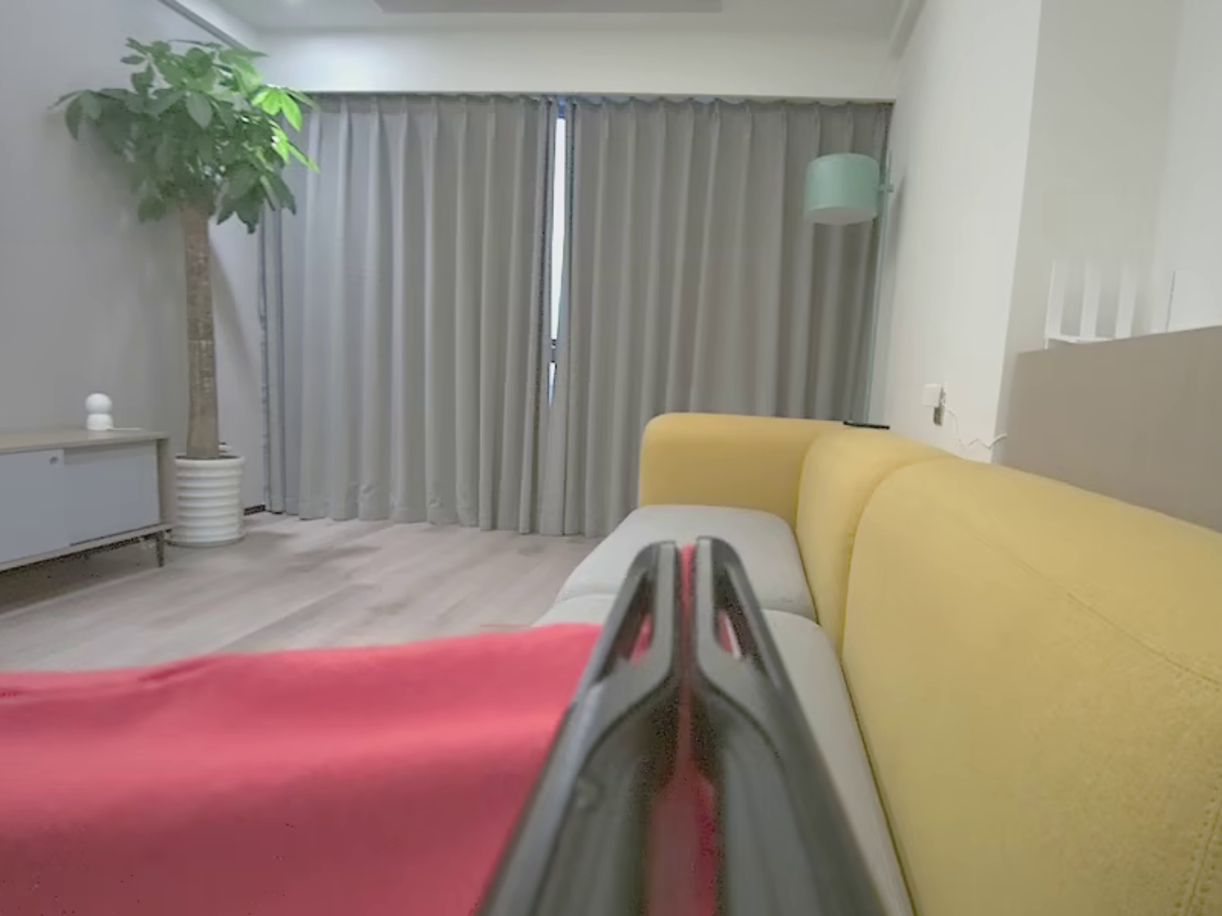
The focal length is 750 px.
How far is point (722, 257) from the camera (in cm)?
340.0
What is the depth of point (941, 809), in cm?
67.5
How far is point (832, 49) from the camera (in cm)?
317.4
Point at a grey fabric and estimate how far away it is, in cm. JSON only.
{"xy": [407, 257], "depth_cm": 356.4}
